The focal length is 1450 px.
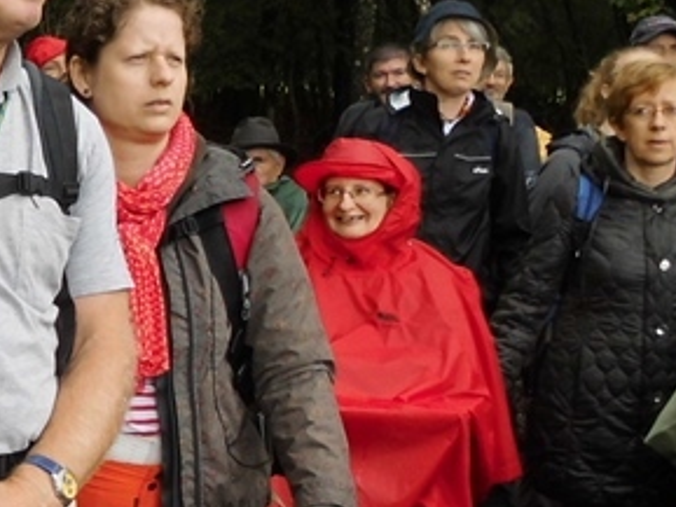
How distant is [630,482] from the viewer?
438 centimetres

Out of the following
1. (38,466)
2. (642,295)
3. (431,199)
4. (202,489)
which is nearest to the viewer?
(38,466)

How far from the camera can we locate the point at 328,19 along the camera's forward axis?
2389 centimetres

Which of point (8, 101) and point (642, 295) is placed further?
point (642, 295)

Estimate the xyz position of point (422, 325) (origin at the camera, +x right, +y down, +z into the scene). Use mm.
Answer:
(252, 220, 4437)

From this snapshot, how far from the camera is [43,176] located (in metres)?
2.52

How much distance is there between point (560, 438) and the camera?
14.7 feet

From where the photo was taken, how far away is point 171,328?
304 cm

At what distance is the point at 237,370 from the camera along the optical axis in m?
3.21

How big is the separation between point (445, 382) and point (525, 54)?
1923 cm

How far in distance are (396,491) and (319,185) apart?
3.27 feet

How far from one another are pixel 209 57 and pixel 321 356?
19.9 m

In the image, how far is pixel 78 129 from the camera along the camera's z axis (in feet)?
8.65

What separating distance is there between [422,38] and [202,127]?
17703 millimetres

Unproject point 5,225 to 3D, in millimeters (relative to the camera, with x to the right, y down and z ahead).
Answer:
(-560, -49, 2425)

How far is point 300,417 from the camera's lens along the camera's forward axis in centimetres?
311

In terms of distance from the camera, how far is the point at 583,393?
443 centimetres

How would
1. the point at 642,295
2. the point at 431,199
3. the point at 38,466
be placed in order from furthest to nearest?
the point at 431,199 → the point at 642,295 → the point at 38,466

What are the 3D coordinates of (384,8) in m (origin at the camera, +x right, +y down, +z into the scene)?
(0.73, -3.98, 24.28)

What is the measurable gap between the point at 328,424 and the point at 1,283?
0.95 metres

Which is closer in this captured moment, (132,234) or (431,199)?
(132,234)

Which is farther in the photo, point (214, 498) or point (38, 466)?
point (214, 498)

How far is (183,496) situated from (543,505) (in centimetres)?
296
